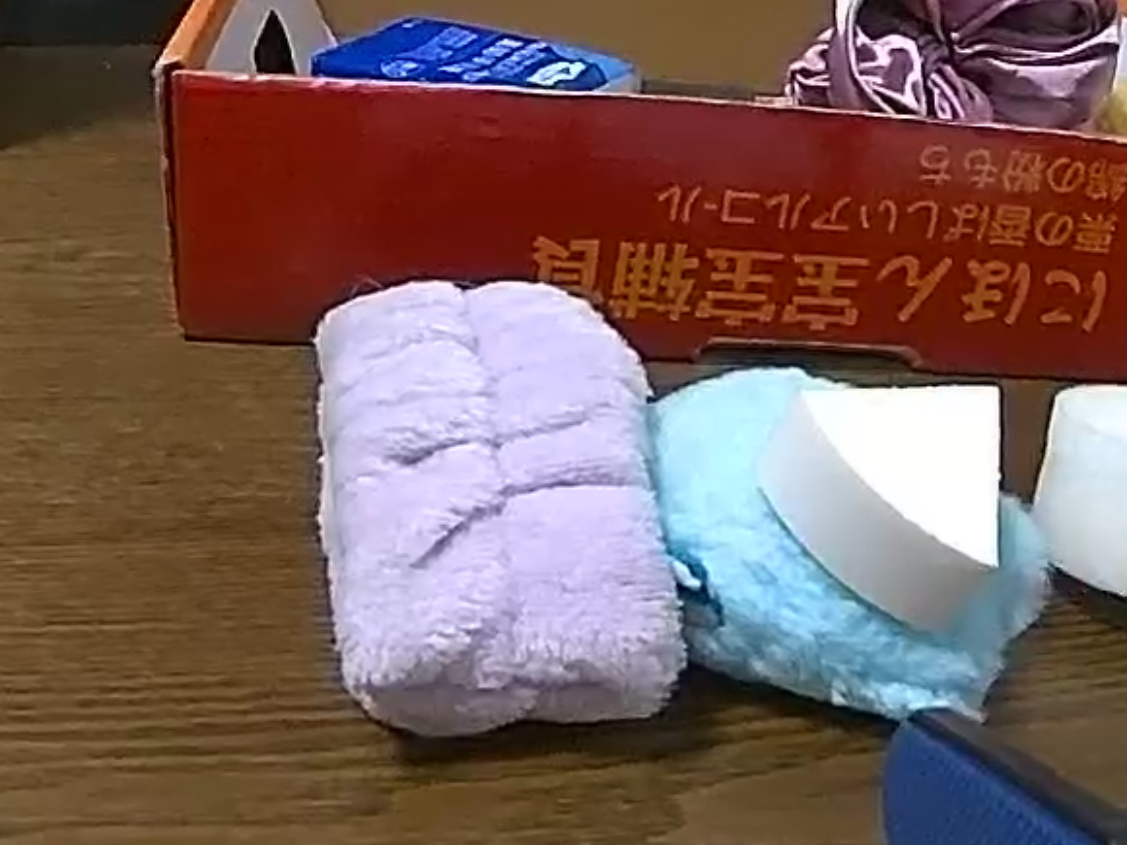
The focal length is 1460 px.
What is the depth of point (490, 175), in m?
0.34
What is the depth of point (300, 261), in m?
0.35
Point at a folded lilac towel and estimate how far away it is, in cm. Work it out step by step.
Pixel: (494, 507)
Edge pixels: (321, 529), (652, 484)
Apparent size = √((652 − 321)² + (529 − 484)²) = 334 px
Actual size ≈ 5.5 cm
Distance from the camera = focal length × actual size / apparent size = 1460 × 5.5 / 334 = 24.0 cm
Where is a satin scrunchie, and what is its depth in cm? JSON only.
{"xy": [970, 12], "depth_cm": 37.2}
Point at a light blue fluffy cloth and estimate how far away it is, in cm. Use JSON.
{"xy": [824, 624], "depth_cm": 23.4}
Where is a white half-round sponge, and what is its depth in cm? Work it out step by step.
Pixel: (892, 498)
Edge pixels: (878, 611), (883, 390)
Apparent size = √((883 − 878)² + (611 − 390)²) = 221 px
Actual size ≈ 3.6 cm
Distance from the camera = focal length × actual size / apparent size = 1460 × 3.6 / 221 = 23.8 cm
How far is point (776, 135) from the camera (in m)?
0.33
